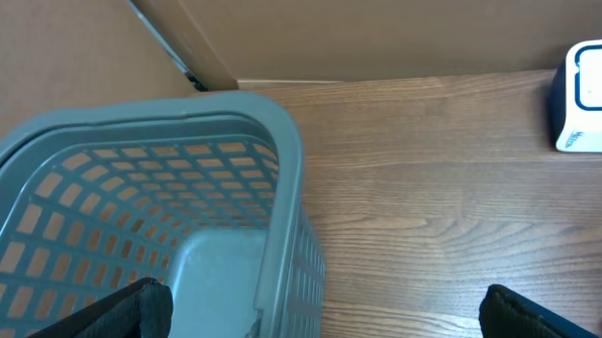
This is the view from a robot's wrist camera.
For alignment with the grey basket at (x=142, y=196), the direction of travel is left.
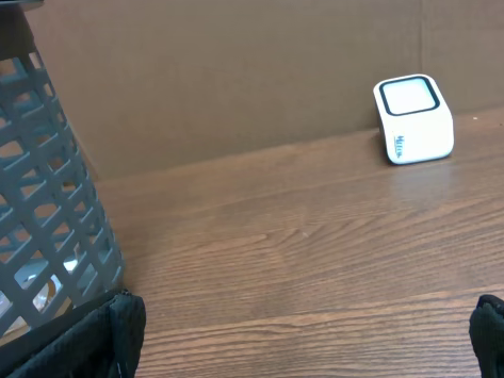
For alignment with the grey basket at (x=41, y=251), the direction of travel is left.
